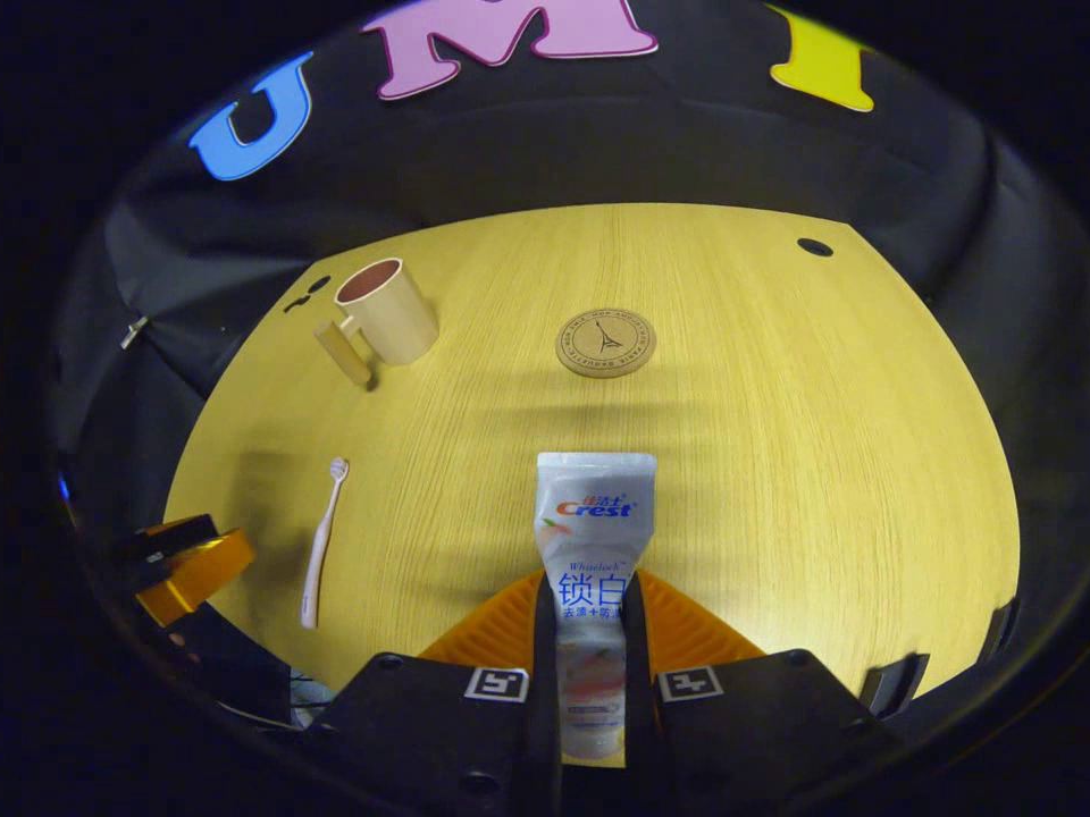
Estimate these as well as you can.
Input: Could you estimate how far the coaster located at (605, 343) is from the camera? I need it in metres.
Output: 0.331 metres.
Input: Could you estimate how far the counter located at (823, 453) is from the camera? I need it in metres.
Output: 0.244 metres.
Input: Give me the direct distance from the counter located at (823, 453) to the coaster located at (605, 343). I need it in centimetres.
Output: 22.0 centimetres.
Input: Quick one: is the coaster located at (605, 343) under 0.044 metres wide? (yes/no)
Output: No.
